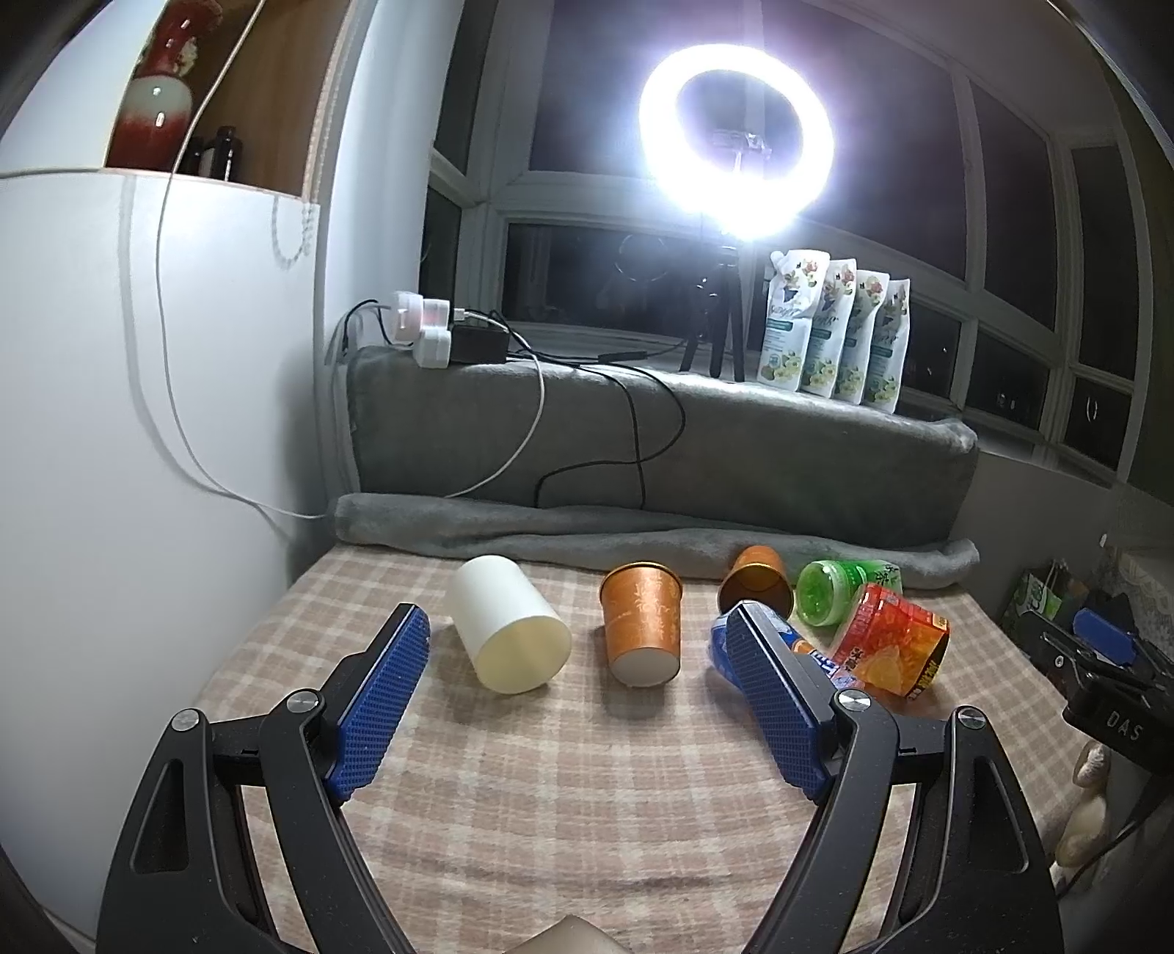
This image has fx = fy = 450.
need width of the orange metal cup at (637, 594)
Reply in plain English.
Close to 6 centimeters.
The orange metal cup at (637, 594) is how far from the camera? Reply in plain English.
Maybe 34 centimeters.
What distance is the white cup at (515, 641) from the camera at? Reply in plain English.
Its depth is about 29 centimeters.
